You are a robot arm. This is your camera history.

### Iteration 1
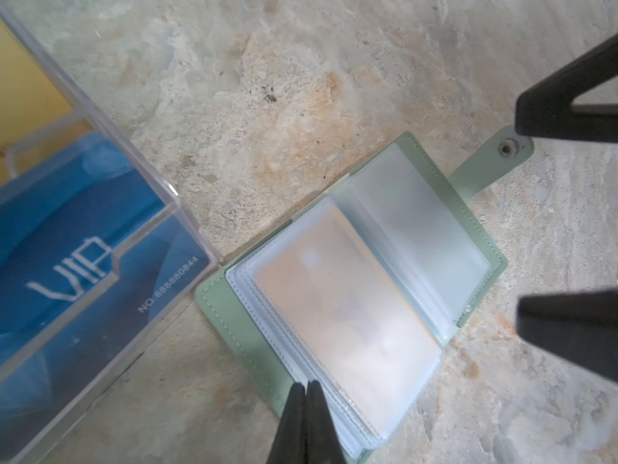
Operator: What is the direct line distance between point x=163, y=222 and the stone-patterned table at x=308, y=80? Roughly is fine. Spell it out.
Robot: thirteen centimetres
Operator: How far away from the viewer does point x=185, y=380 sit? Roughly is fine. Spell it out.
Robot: eleven centimetres
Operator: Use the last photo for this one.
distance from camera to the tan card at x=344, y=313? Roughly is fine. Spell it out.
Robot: twelve centimetres

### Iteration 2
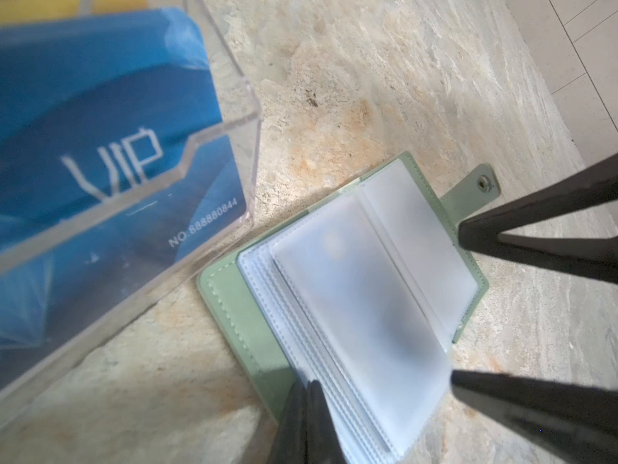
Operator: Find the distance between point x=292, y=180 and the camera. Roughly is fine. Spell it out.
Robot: thirteen centimetres
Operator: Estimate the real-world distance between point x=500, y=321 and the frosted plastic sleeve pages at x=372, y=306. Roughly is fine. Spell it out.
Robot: fourteen centimetres

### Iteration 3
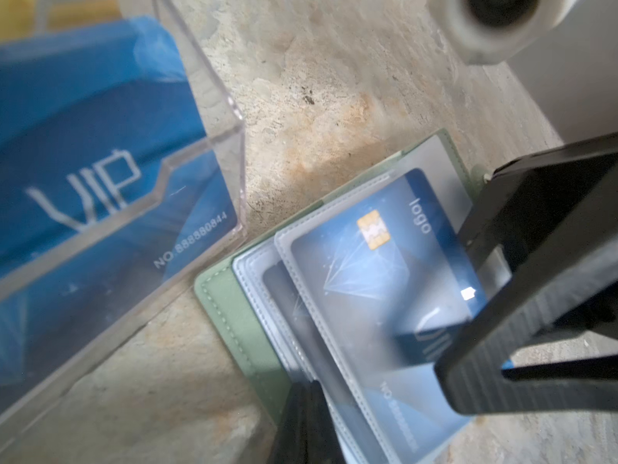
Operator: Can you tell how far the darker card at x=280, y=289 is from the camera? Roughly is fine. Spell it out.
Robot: nine centimetres
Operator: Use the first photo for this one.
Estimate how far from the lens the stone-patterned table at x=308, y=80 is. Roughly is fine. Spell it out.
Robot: seventeen centimetres
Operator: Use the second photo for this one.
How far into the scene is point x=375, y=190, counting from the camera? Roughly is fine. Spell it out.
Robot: fifteen centimetres
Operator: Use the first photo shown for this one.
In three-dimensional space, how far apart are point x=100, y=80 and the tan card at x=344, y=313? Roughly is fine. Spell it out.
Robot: sixteen centimetres
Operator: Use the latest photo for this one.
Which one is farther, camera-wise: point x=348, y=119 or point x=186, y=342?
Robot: point x=348, y=119
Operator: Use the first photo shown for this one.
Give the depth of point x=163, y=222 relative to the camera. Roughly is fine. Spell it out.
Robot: nine centimetres
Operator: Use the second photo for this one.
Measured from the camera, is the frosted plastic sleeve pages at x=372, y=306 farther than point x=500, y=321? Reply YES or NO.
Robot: NO
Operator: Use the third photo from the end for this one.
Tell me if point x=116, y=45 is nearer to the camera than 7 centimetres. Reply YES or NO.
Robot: NO
